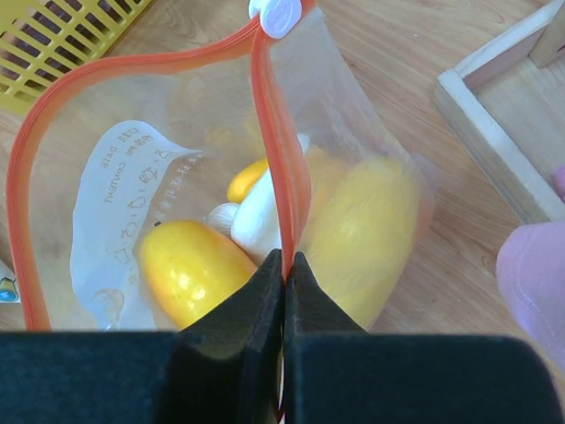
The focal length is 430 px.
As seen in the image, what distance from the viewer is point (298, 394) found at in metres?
0.031

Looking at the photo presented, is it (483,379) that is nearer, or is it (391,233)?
(483,379)

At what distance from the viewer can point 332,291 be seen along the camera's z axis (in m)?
0.240

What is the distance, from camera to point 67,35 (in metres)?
0.407

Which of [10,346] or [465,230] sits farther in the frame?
[465,230]

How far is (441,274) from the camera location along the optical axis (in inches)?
13.87

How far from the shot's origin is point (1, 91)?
39.9 centimetres

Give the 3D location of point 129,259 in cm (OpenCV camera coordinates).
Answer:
(-8.6, 2.7, 24.3)

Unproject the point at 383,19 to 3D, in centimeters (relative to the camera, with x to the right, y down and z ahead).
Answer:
(9.9, -18.9, 40.6)

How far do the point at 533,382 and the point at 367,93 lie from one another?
0.391 meters

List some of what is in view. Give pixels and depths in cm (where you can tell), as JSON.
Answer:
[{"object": "orange-red zipper", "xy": [276, 133]}, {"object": "white slider", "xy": [274, 8], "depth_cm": 13.1}]

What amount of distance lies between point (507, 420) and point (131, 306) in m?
0.228

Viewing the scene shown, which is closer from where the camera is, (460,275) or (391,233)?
(391,233)

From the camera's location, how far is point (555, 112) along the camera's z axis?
349 mm

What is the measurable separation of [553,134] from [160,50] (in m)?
0.392

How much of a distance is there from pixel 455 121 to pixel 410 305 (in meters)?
0.160

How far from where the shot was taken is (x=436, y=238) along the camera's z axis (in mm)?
358

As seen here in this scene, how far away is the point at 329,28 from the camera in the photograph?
16.50 inches
